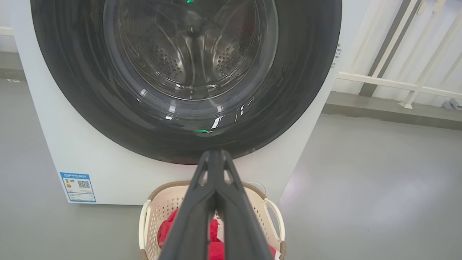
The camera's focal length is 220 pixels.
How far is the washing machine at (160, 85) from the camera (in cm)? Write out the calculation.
Real size ≈ 58.1 cm
Edges: (28, 85), (332, 85)
Size in the image = 332 - 28 = 304 px
Distance from the camera = focal length × real size / size in the image = 220 × 58.1 / 304 = 42.0 cm
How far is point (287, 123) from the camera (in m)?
0.42
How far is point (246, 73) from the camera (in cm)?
43.7
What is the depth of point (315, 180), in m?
0.82
